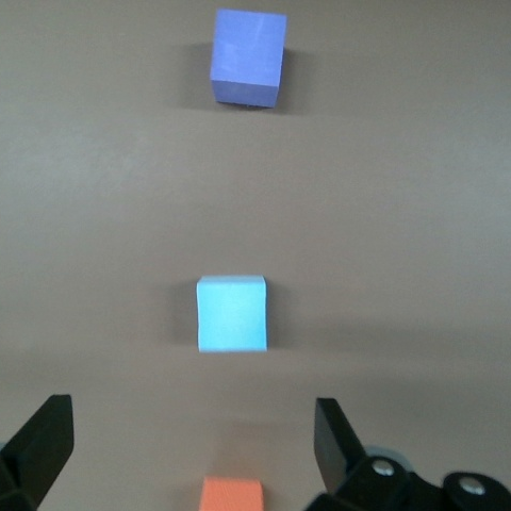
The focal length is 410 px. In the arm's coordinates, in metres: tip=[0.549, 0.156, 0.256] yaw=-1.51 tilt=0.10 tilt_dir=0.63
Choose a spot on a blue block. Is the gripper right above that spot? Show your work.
Blue block: pixel (232, 313)
Spot straight below the gripper: (222, 317)
Offset right in the image ~ 0.008 m
Offset up in the image ~ 0.003 m
Image right, in the arm's axes = (cos(yaw), sin(yaw)) = (cos(-1.51), sin(-1.51)) = (0.061, -0.998)
Image up, in the arm's axes = (-sin(yaw), cos(yaw)) = (0.998, 0.061)
Move = offset right * image right + offset up * image up = 0.008 * (0.061, -0.998) + 0.003 * (0.998, 0.061) = (0.003, -0.008) m
Goal = tip + move = (0.549, 0.156) + (0.003, -0.008) = (0.552, 0.148) m
Length of the move = sqrt(0.003**2 + (-0.008)**2) = 0.009 m
Lined up (within 0.02 m)? 0.009 < 0.02, so yes
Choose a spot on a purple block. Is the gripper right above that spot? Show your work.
Purple block: pixel (249, 58)
Spot straight below the gripper: (222, 317)
Offset right in the image ~ 0.027 m
Offset up in the image ~ 0.222 m
Image right, in the arm's axes = (cos(yaw), sin(yaw)) = (cos(-1.51), sin(-1.51)) = (0.061, -0.998)
Image up, in the arm's axes = (-sin(yaw), cos(yaw)) = (0.998, 0.061)
Move = offset right * image right + offset up * image up = 0.027 * (0.061, -0.998) + 0.222 * (0.998, 0.061) = (0.223, -0.013) m
Goal = tip + move = (0.549, 0.156) + (0.223, -0.013) = (0.772, 0.143) m
Length of the move = sqrt(0.223**2 + (-0.013)**2) = 0.223 m
Lined up (within 0.02 m)? 0.223 >= 0.02, so no
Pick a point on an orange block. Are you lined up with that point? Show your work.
Orange block: pixel (232, 494)
Spot straight below the gripper: (222, 317)
Offset right in the image ~ 0.004 m
Offset up in the image ~ -0.190 m
Image right, in the arm's axes = (cos(yaw), sin(yaw)) = (cos(-1.51), sin(-1.51)) = (0.061, -0.998)
Image up, in the arm's axes = (-sin(yaw), cos(yaw)) = (0.998, 0.061)
Move = offset right * image right + offset up * image up = 0.004 * (0.061, -0.998) + (-0.190) * (0.998, 0.061) = (-0.189, -0.016) m
Goal = tip + move = (0.549, 0.156) + (-0.189, -0.016) = (0.360, 0.140) m
Length of the move = sqrt((-0.189)**2 + (-0.016)**2) = 0.190 m
Lined up (within 0.02 m)? 0.190 >= 0.02, so no
